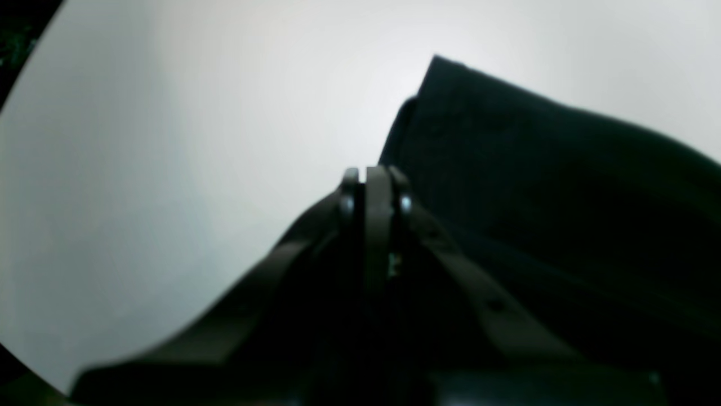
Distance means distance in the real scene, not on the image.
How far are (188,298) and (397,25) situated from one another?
193 mm

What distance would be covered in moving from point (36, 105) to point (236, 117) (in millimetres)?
130

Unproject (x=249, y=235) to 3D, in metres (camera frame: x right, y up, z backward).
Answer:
(-0.062, -0.016, -0.163)

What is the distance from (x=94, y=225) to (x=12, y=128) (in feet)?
0.291

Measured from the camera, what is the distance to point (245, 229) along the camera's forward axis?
0.537 feet

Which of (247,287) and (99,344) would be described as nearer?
(247,287)

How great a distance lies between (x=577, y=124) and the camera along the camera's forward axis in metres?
0.162

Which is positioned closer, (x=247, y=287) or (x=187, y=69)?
(x=247, y=287)

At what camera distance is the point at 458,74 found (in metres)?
0.172

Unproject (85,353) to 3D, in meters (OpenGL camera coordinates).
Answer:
(-0.147, -0.077, -0.157)

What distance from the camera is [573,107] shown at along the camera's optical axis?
164mm

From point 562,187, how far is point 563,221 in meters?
0.018

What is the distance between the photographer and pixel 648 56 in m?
0.169

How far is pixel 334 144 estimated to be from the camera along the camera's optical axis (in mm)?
170

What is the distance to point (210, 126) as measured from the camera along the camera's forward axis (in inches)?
6.95

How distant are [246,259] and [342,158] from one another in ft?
0.241

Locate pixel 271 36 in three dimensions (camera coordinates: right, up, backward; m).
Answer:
(-0.058, 0.103, -0.185)

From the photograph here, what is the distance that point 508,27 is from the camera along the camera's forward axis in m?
0.177

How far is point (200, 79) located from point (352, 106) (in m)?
0.094

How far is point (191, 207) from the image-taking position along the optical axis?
168 mm

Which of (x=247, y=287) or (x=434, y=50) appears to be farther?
(x=434, y=50)
